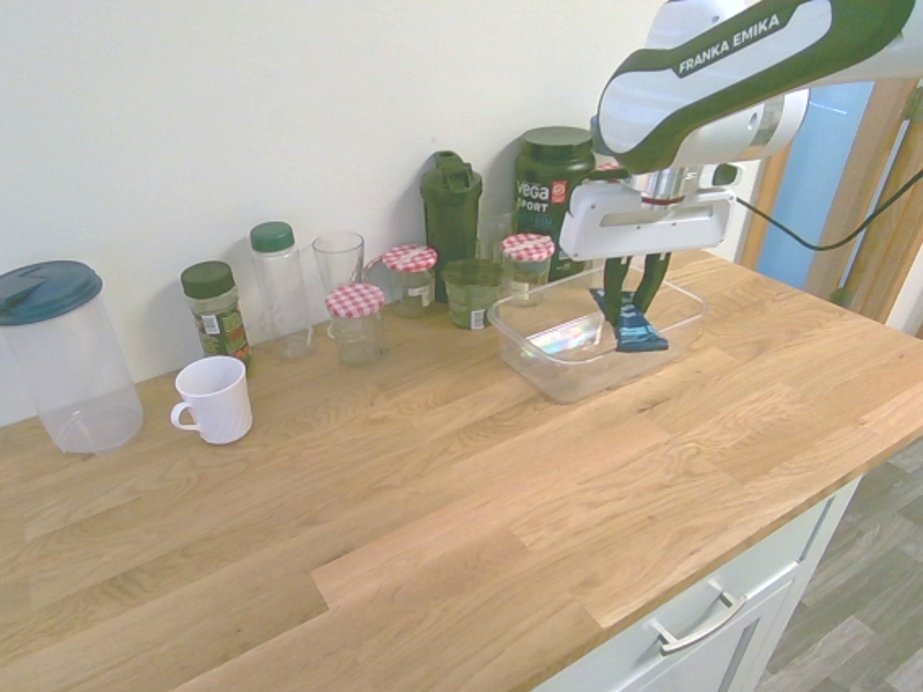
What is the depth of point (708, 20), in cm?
57.2
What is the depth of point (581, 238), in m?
0.70
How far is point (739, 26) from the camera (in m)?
0.44
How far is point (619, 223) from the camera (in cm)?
70.3
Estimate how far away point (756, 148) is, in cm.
56.0
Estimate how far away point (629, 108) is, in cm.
52.9
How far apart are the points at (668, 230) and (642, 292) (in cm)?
8.4
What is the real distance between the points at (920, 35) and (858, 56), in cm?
2.9
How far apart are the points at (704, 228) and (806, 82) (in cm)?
32.0
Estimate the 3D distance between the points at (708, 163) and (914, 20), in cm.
20.7
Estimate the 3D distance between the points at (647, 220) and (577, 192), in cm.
9.1
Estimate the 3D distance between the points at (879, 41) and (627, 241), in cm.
34.5
